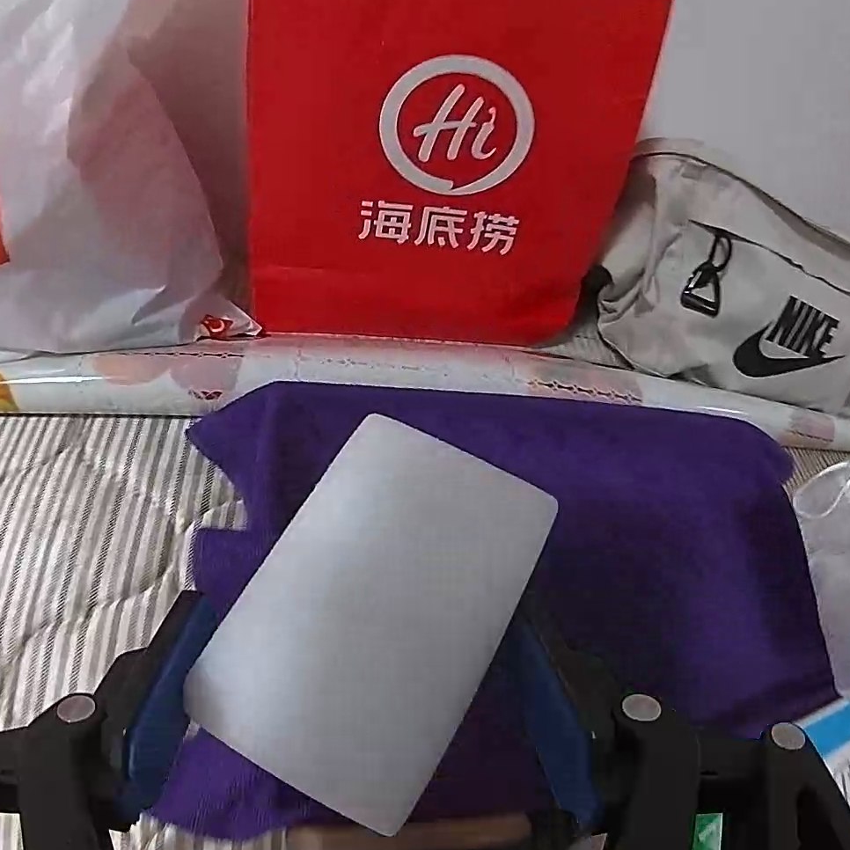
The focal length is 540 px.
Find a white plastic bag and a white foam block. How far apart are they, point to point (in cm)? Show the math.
White plastic bag: pixel (25, 202), depth ≈ 19.7 cm
White foam block: pixel (348, 659), depth ≈ 9.4 cm
Gap in the image plane ≈ 22.0 cm
Depth gap = 19.7 - 9.4 = 10.3 cm
Total distance = √(gap in the image plane² + depth gap²) = √(22.0² + 10.3²) = 24.3 cm
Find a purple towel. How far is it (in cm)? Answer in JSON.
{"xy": [671, 567], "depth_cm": 27.1}
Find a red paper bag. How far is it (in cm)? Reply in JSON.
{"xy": [451, 87], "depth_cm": 22.9}
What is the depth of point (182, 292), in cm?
30.2
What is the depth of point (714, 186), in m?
0.283
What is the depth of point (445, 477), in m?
0.114
